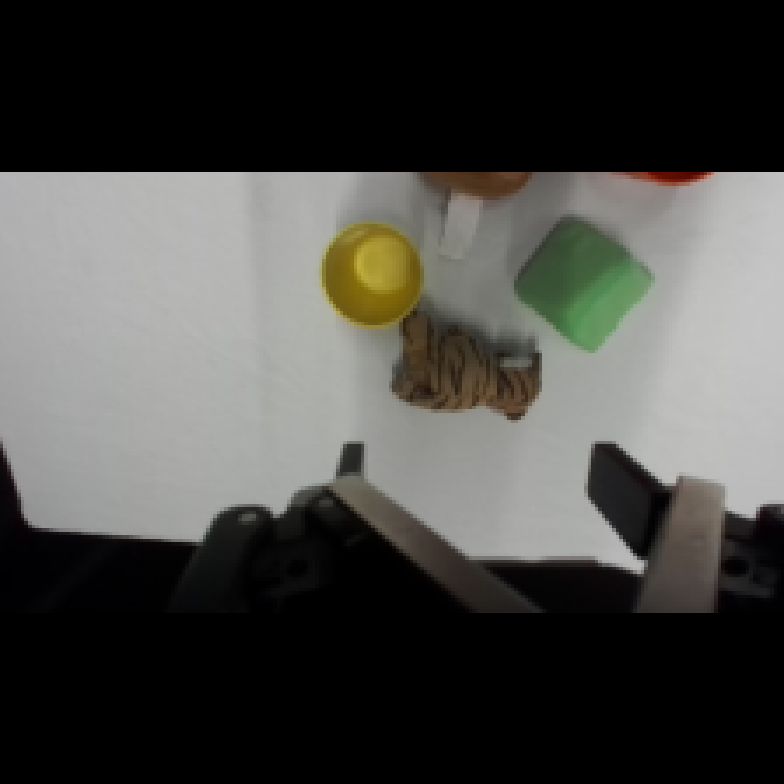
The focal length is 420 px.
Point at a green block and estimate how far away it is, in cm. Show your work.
Location: (582, 281)
Edges: (542, 249), (620, 314)
Apparent span = √((620 − 542)² + (314 − 249)²) = 102 px
Actual span ≈ 8.6 cm
Depth = focal length × actual span / apparent span = 420 × 8.6 / 102 = 35.4 cm
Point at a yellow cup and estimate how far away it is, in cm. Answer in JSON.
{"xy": [372, 274], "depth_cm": 39.2}
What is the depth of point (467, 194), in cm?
32.1
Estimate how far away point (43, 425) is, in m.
0.491
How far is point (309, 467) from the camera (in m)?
0.481
